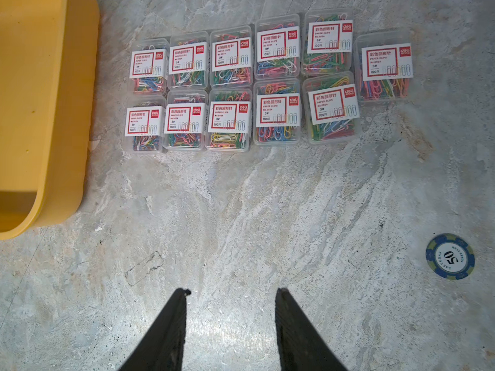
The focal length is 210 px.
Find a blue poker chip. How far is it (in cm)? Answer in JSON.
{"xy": [450, 253], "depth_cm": 21.0}
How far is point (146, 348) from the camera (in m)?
0.06
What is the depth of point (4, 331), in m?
0.29
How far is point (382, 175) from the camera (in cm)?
23.1
